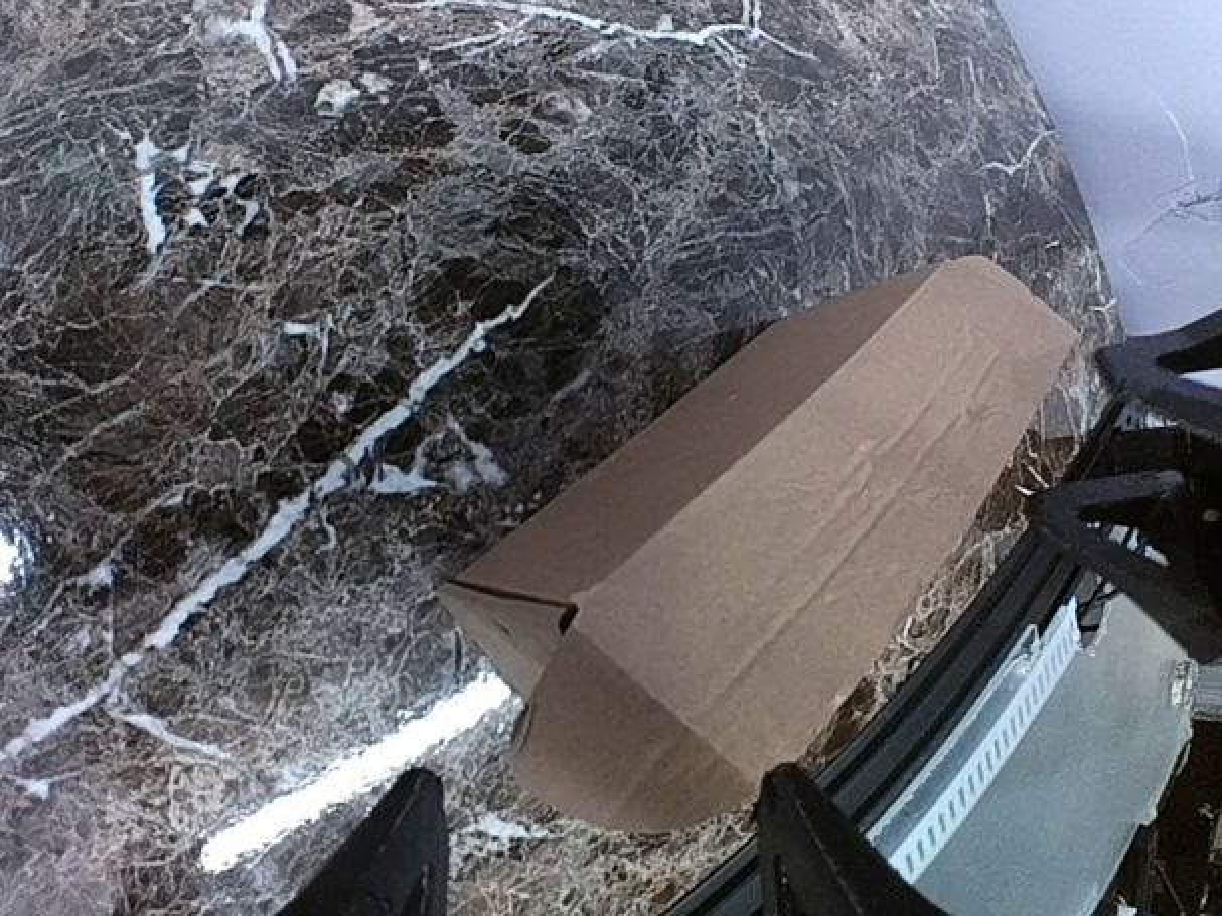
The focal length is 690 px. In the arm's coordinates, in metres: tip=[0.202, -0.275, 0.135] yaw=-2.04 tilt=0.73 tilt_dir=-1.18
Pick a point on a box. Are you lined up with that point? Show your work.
Box: at (685, 615)
Going straight down, the gripper lands at: (404, 654)
Error right in the picture ≈ 0.028 m
Error up in the picture ≈ 0.023 m
Picture right, in the arm's axes = (cos(yaw), sin(yaw)) = (cos(-2.04), sin(-2.04)) = (-0.452, -0.892)
Picture up, in the arm's axes = (-sin(yaw), cos(yaw)) = (0.892, -0.452)
Move = error right * picture right + error up * picture up = 0.028 * (-0.452, -0.892) + 0.023 * (0.892, -0.452) = (0.008, -0.035) m
New position = tip + move = (0.202, -0.275) + (0.008, -0.035) = (0.210, -0.310) m
Length of the move = sqrt(0.008^2 + (-0.035)^2) = 0.036 m
Lined up (within 0.02 m)? 0.036 >= 0.02, so no
